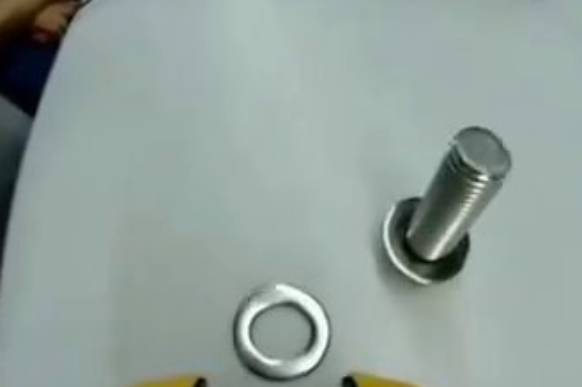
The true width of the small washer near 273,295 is 3 centimetres.
